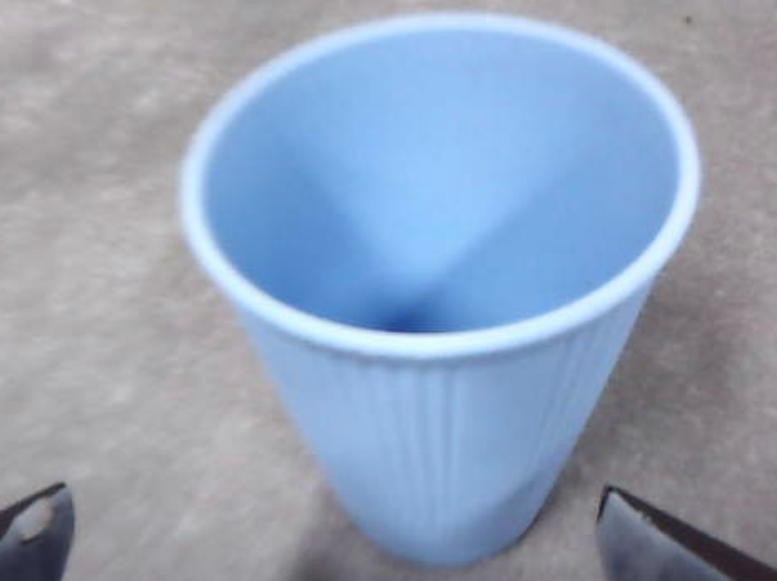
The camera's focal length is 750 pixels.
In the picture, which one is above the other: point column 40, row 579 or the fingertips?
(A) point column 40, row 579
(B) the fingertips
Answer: (B) the fingertips
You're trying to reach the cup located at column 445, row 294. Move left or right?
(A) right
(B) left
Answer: (A) right
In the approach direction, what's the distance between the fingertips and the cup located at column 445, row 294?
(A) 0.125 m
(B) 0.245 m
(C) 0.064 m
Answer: (C) 0.064 m
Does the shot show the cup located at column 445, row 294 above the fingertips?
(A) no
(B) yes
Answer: (B) yes
